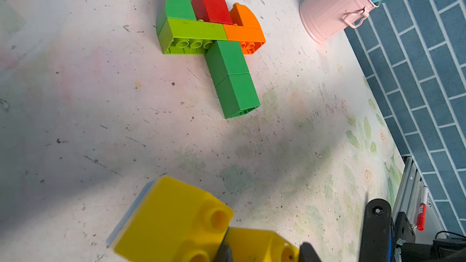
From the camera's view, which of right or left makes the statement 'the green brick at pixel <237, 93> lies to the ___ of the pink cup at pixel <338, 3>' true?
left

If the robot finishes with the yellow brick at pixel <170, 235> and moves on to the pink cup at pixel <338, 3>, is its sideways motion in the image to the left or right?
right

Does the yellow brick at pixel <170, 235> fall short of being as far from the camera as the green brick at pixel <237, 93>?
yes

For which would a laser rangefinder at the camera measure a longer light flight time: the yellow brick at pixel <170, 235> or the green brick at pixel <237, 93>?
the green brick

